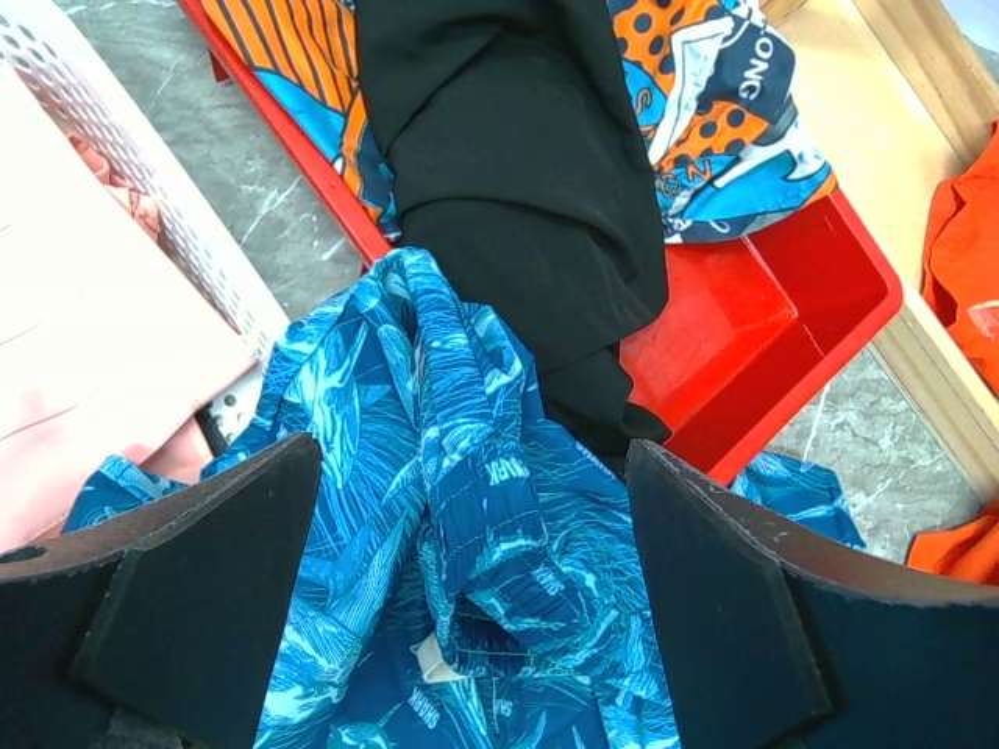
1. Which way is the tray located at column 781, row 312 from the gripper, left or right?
Right for the tray located at column 781, row 312.
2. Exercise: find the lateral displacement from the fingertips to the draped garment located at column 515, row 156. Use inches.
Probably 0.5 inches to the right.
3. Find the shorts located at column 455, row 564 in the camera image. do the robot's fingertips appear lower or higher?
In the camera image, the robot's fingertips appear higher than the shorts located at column 455, row 564.
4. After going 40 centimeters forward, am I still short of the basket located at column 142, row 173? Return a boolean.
False
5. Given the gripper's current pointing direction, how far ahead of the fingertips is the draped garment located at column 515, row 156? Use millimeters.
About 210 millimeters.
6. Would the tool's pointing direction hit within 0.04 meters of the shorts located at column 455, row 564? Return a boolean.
False
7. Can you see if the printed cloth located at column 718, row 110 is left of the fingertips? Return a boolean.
False
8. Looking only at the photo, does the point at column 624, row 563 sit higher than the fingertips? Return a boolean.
False.
